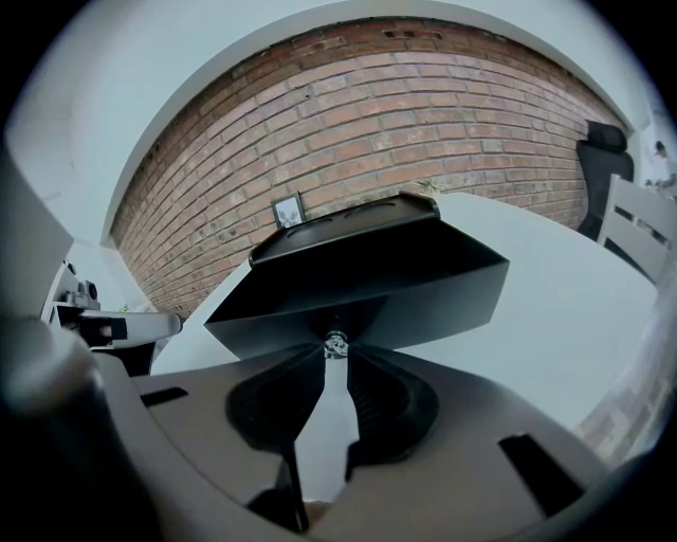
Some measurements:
closest between the surface at (385, 317) and the surface at (442, 158): the surface at (385, 317)
farther of the surface at (344, 404) and the surface at (380, 148): the surface at (380, 148)
the surface at (340, 234) distance from lens: 18 cm
